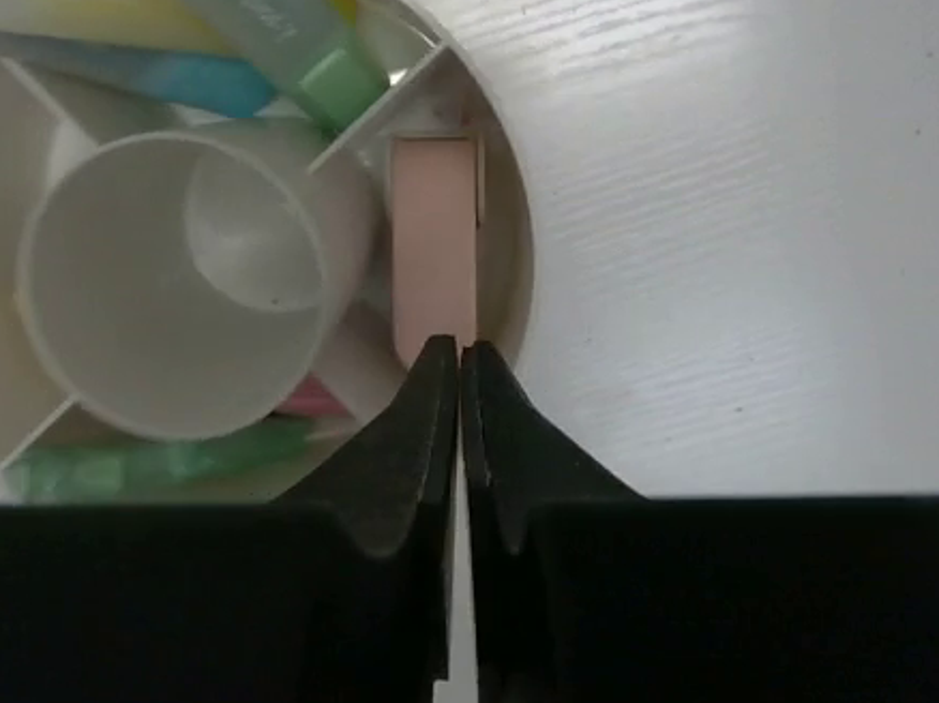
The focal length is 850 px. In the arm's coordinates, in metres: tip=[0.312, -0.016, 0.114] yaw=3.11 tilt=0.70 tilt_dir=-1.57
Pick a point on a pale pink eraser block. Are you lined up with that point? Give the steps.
Pale pink eraser block: at (431, 178)
Where the gripper would land if lowered straight down: (467, 276)
Error right in the image ≈ -0.010 m
Error up in the image ≈ 0.024 m
Image right, in the arm's axes = (cos(yaw), sin(yaw)) = (cos(3.11), sin(3.11)) = (-1.000, 0.032)
Image up, in the arm's axes = (-sin(yaw), cos(yaw)) = (-0.032, -1.000)
Move = error right × image right + error up × image up = -0.010 × (-1.000, 0.032) + 0.024 × (-0.032, -1.000) = (0.009, -0.024) m
Target = tip + move = (0.312, -0.016) + (0.009, -0.024) = (0.321, -0.040) m
Length of the move = √(0.009² + (-0.024)²) = 0.026 m
Lined up (within 0.02 m)? 0.026 ≥ 0.02, so no
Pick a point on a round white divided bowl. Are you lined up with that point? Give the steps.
Round white divided bowl: at (3, 136)
Where the gripper would land if lowered straight down: (467, 276)
Error right in the image ≈ -0.118 m
Error up in the image ≈ 0.035 m
Image right, in the arm's axes = (cos(yaw), sin(yaw)) = (cos(3.11), sin(3.11)) = (-1.000, 0.032)
Image up, in the arm's axes = (-sin(yaw), cos(yaw)) = (-0.032, -1.000)
Move = error right × image right + error up × image up = -0.118 × (-1.000, 0.032) + 0.035 × (-0.032, -1.000) = (0.117, -0.039) m
Target = tip + move = (0.312, -0.016) + (0.117, -0.039) = (0.429, -0.055) m
Length of the move = √(0.117² + (-0.039)²) = 0.123 m
Lined up (within 0.02 m)? 0.123 ≥ 0.02, so no
